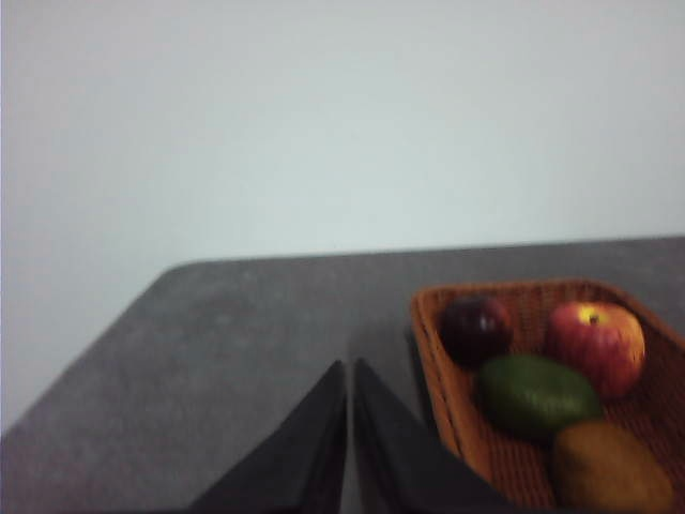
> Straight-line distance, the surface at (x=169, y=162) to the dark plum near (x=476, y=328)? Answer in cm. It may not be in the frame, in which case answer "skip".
About 50.7 cm.
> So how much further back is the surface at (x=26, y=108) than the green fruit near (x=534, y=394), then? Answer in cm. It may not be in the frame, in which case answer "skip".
About 34.1 cm.
